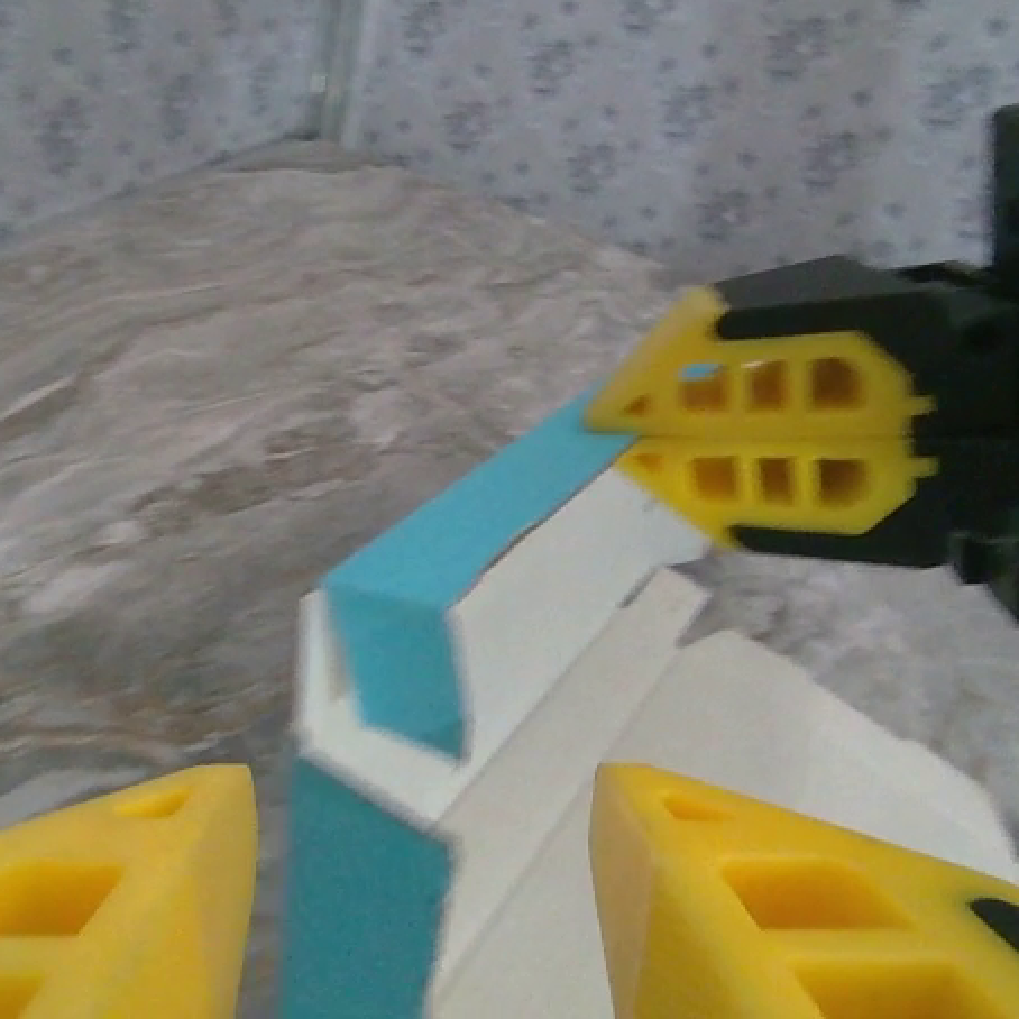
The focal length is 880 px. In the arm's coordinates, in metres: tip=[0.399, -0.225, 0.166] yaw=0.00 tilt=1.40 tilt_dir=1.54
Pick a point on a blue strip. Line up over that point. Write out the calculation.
Blue strip: pixel (366, 885)
Spot straight below the gripper: below the image
Error right in the image ≈ 0.000 m
Error up in the image ≈ 0.015 m
Image right, in the arm's axes = (cos(yaw), sin(yaw)) = (cos(0.00), sin(0.00)) = (1.000, 0.000)
Image up, in the arm's axes = (-sin(yaw), cos(yaw)) = (0.000, 1.000)
Move = error right × image right + error up × image up = 0.000 × (1.000, 0.000) + 0.015 × (0.000, 1.000) = (0.000, 0.015) m
Goal = tip + move = (0.399, -0.225) + (0.000, 0.015) = (0.399, -0.210) m
Length of the move = √(0.000² + 0.015²) = 0.015 m
Lined up already (within 0.02 m)? 0.015 < 0.02, so yes
